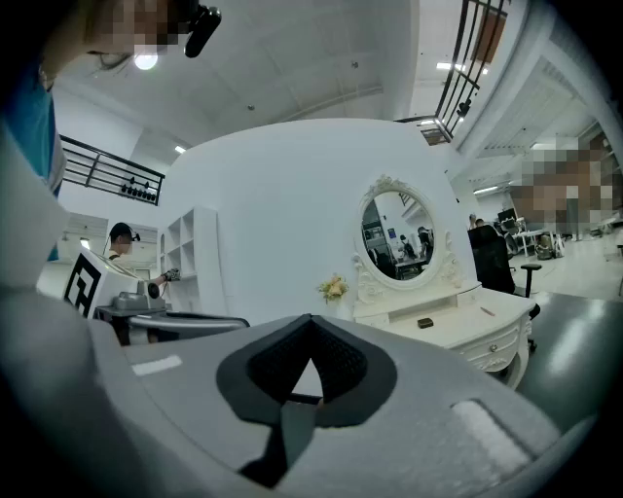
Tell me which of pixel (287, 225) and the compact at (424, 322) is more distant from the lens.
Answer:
pixel (287, 225)
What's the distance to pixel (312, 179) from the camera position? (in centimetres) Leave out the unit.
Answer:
104
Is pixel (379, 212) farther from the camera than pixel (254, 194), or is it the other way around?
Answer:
pixel (254, 194)
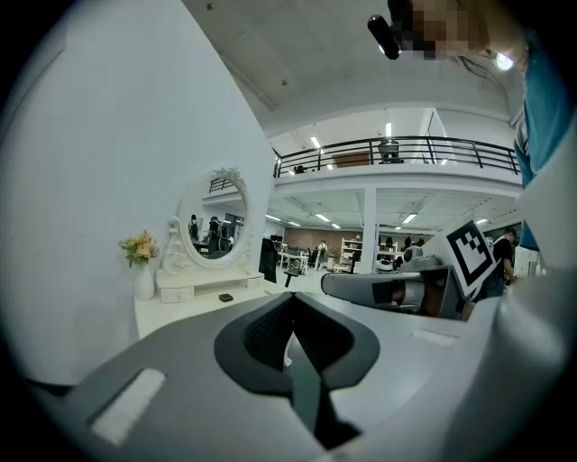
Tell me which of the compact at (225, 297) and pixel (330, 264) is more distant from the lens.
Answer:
pixel (330, 264)
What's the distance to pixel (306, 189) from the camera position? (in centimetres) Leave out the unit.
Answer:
316
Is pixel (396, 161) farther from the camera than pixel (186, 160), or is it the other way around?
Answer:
pixel (396, 161)
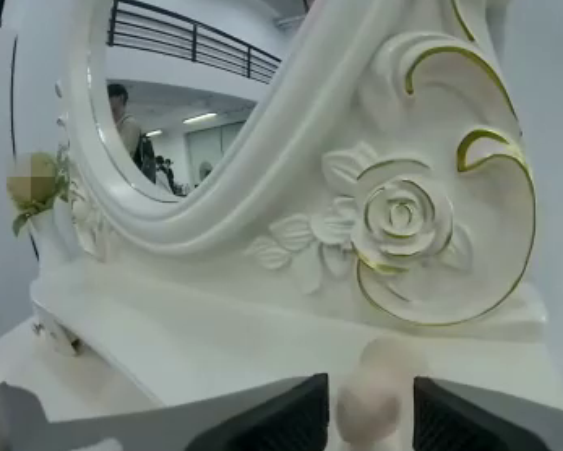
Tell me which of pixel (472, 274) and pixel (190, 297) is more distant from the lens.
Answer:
pixel (190, 297)
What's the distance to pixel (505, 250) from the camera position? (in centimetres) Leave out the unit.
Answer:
10
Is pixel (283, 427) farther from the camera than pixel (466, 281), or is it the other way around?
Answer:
pixel (466, 281)
